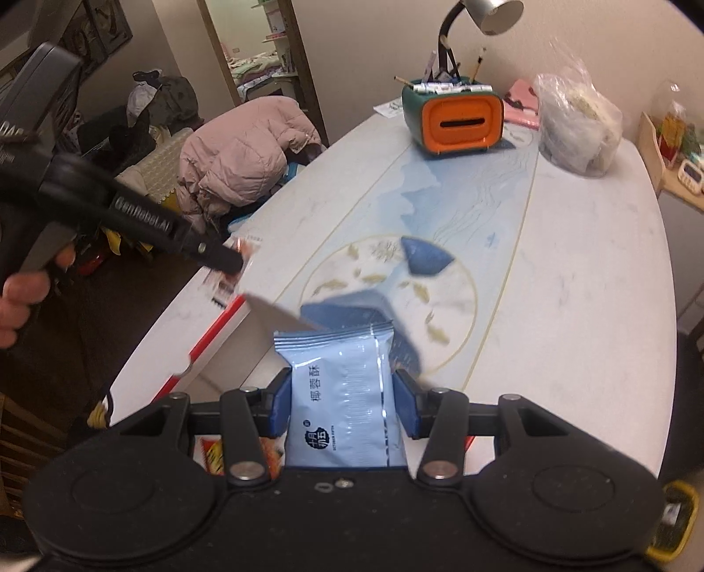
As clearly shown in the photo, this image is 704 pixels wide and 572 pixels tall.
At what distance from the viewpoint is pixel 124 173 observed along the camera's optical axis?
140.9cm

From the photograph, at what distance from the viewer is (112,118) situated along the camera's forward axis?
1.863 m

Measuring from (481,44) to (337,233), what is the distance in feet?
2.760

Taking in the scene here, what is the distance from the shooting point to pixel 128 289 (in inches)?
65.52

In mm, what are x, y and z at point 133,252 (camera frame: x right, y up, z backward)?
(-1449, 322, -1864)

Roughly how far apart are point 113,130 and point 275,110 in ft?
5.139

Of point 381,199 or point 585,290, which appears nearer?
point 585,290

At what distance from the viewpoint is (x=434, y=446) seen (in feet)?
0.215

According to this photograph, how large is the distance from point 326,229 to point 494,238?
0.282 metres

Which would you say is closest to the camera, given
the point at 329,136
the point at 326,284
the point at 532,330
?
the point at 532,330

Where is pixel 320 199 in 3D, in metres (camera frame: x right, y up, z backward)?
(-0.051, 0.197, -0.616)

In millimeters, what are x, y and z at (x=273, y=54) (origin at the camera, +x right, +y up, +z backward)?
(-880, 2973, -3071)

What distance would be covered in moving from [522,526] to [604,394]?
0.398 meters

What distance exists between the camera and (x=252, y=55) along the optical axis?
339.7cm

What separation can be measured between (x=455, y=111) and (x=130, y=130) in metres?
2.059

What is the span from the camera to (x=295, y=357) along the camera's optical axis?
0.137 metres

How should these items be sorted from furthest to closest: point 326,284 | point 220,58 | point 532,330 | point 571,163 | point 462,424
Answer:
1. point 220,58
2. point 571,163
3. point 326,284
4. point 532,330
5. point 462,424

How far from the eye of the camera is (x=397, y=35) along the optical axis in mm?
836

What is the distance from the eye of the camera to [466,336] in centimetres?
39.1

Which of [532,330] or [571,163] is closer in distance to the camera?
[532,330]

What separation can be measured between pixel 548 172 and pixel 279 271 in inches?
22.85

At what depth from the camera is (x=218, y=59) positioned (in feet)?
5.321

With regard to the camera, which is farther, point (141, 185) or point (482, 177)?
point (141, 185)
